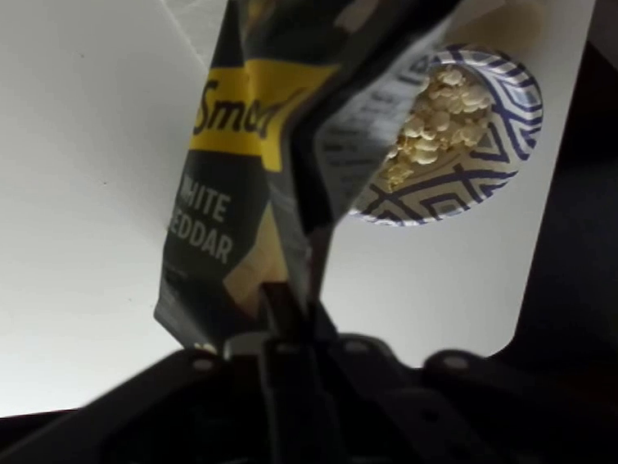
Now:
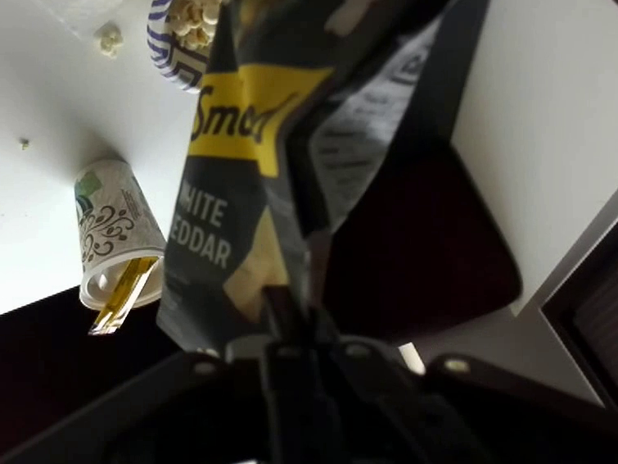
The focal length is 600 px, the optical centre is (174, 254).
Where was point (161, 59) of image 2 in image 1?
hidden
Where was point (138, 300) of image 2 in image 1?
hidden
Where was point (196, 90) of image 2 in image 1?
hidden
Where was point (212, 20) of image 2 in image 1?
hidden
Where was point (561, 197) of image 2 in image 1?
out of view
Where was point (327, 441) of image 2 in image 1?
on the gripper
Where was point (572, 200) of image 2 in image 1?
out of view
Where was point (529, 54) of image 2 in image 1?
out of view
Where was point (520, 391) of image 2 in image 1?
on the gripper
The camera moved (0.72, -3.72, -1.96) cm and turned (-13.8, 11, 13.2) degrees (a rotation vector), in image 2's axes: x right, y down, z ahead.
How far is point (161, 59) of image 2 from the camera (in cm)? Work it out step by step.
Same point in image 1: hidden, so can't triangulate
Depth by eye ≈ 43.6 cm
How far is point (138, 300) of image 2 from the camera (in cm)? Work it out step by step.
Same point in image 1: hidden, so can't triangulate
Depth by eye ≈ 56.8 cm
